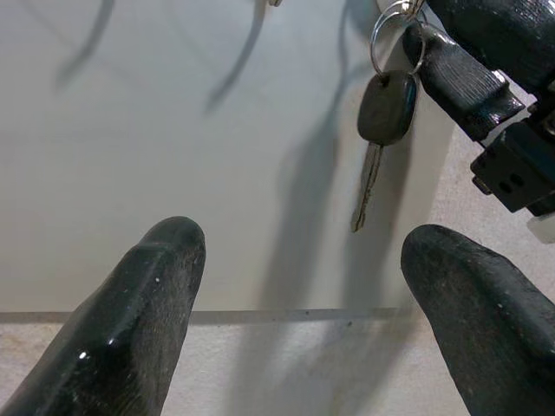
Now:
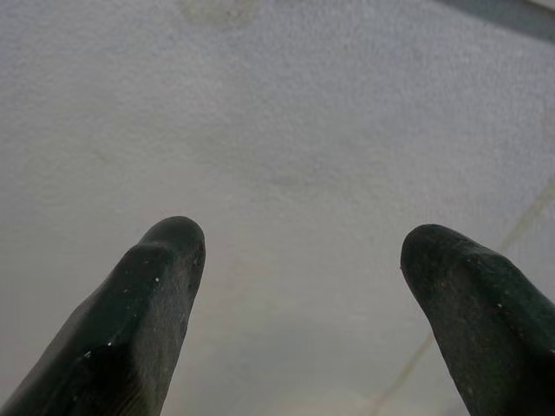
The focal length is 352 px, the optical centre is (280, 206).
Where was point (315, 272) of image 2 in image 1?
out of view
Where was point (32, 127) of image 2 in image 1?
out of view
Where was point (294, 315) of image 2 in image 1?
out of view
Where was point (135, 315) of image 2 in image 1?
on the gripper
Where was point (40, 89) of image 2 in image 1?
out of view
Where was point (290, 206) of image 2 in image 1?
out of view
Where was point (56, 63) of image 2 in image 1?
out of view
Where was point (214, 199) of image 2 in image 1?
out of view
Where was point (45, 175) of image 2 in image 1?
out of view
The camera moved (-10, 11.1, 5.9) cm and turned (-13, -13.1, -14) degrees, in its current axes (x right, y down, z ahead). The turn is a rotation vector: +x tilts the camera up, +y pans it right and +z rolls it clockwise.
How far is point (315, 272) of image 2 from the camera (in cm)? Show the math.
Match in image 1: out of view, so can't triangulate
Depth ~ 24.8 cm
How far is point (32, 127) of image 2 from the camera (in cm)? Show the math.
Match in image 1: out of view, so can't triangulate
Depth ~ 19.5 cm
